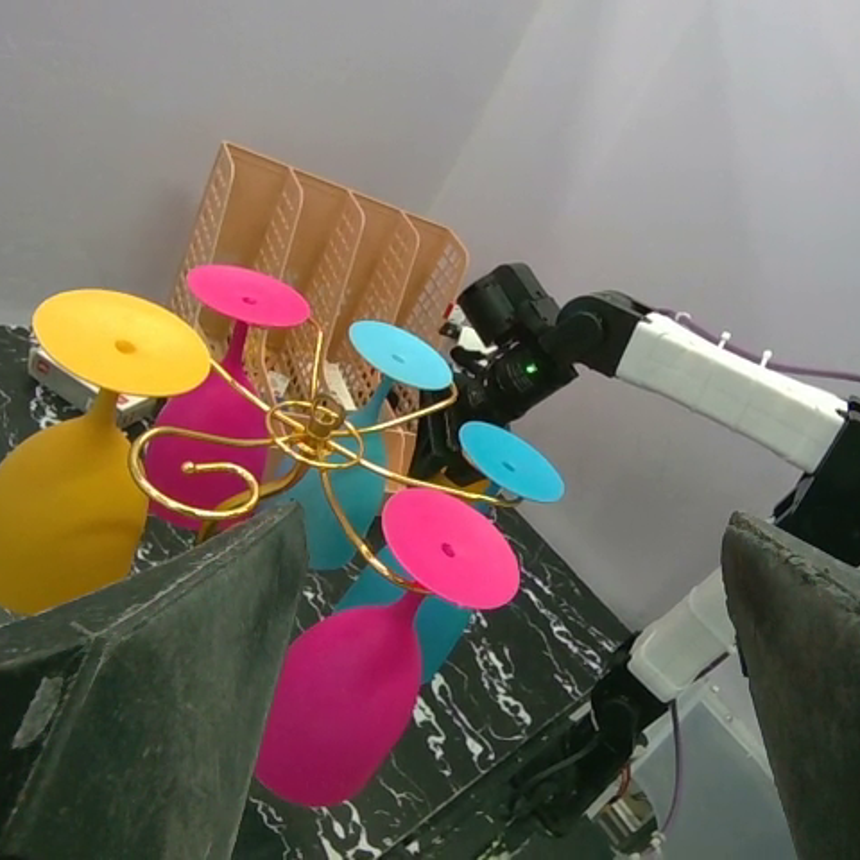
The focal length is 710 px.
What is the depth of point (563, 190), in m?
1.00
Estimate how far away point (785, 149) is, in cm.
81.6
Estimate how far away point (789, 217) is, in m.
0.82
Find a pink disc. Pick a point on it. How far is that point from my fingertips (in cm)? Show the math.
Where the fingertips would meet: pixel (510, 524), depth ≈ 14.9 cm
Pink disc: pixel (447, 545), depth ≈ 34.0 cm
Forward = object depth - fingertip depth = 34.0 - 14.9 = 19.1 cm
Right of the fingertips ≈ -3.3 cm
Down from the fingertips ≈ 3.5 cm
Straight-line distance = √(forward² + right² + down²) = √(19.1² + (-3.3)² + 3.5²) = 19.7 cm
